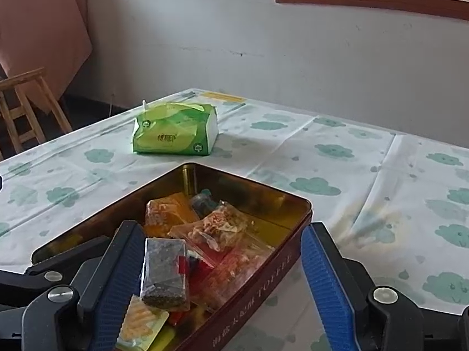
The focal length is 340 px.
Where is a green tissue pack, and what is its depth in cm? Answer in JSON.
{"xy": [169, 127], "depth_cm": 56.3}
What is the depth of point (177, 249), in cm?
27.7
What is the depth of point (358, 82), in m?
1.257
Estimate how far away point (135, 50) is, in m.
2.050
